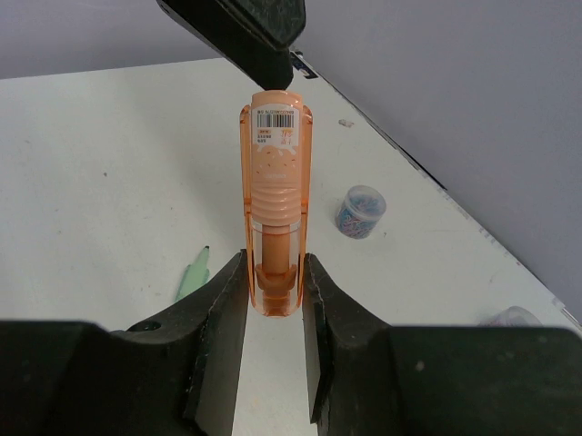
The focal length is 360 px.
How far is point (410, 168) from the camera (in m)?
0.651
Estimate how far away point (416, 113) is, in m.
0.666
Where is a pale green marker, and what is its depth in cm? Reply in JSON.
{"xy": [195, 277], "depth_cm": 41.7}
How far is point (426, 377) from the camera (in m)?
0.031
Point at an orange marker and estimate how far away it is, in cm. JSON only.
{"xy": [275, 123], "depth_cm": 12.4}
